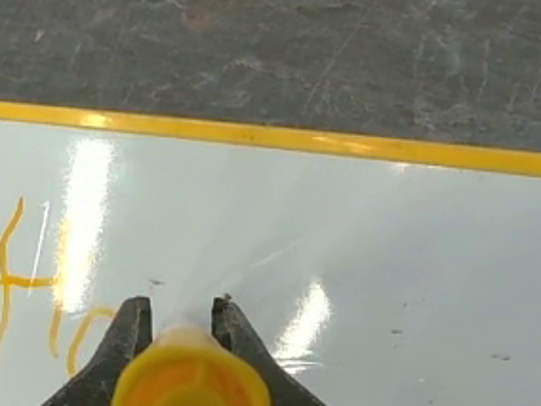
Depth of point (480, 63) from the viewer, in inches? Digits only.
16.7
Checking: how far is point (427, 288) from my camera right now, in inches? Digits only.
7.7
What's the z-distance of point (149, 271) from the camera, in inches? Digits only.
8.6
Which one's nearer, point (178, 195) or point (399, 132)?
point (178, 195)
